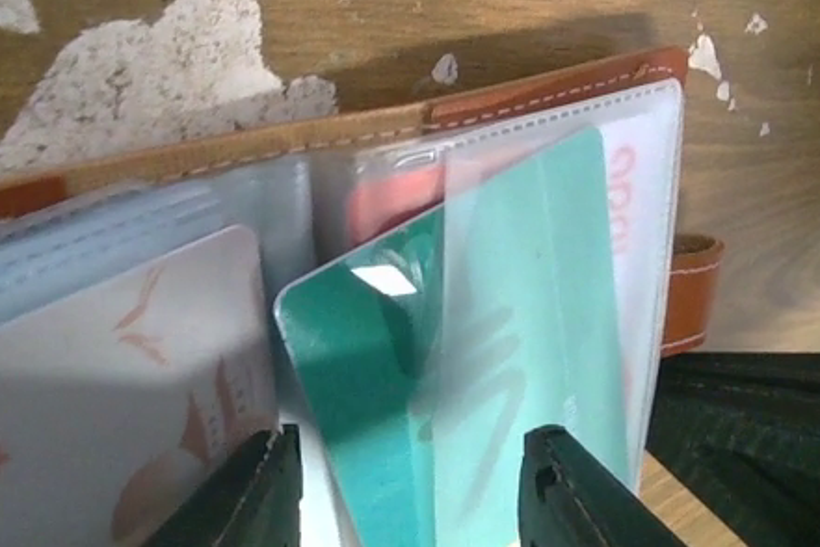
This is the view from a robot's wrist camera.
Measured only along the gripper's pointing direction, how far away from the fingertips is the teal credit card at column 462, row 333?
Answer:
About 1.3 cm, forward only.
